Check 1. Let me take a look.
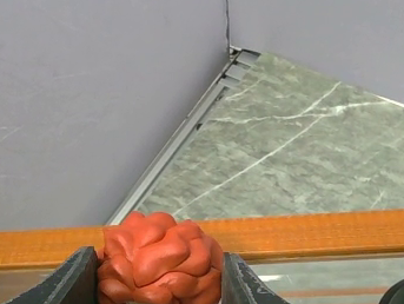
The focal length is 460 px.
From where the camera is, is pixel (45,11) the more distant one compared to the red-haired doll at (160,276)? Yes
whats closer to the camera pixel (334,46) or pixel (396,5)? Pixel (396,5)
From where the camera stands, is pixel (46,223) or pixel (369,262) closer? Pixel (369,262)
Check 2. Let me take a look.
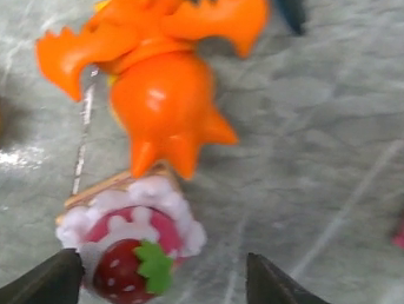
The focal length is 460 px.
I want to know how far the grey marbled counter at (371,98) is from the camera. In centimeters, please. ~20.5 cm
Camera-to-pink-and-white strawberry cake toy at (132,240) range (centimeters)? ~13.9 cm
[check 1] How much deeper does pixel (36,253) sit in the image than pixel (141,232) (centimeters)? ~6.0 cm
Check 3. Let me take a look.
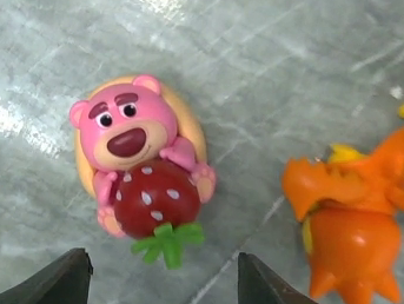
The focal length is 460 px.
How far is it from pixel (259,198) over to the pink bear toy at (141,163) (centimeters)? ~7.0 cm
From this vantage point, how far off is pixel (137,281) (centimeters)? ~21.1 cm
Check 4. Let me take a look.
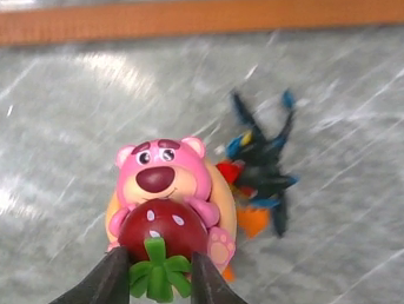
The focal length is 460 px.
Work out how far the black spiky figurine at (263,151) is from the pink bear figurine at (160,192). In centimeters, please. ~10.9 cm
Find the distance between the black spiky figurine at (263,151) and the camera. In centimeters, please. ~26.5 cm
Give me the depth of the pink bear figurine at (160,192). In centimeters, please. ~16.9 cm
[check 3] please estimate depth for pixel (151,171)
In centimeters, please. ~15.6 cm
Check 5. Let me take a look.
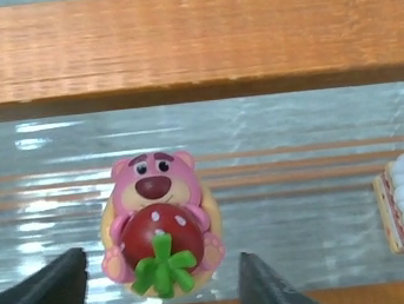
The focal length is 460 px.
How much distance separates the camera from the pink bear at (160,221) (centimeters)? ~16.1 cm
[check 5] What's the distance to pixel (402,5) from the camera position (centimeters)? ~8.9 cm
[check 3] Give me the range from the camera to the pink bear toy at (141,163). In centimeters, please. ~16.2 cm
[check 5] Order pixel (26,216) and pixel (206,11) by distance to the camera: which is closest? Pixel (206,11)
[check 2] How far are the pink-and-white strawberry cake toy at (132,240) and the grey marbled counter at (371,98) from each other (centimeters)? ~12.5 cm
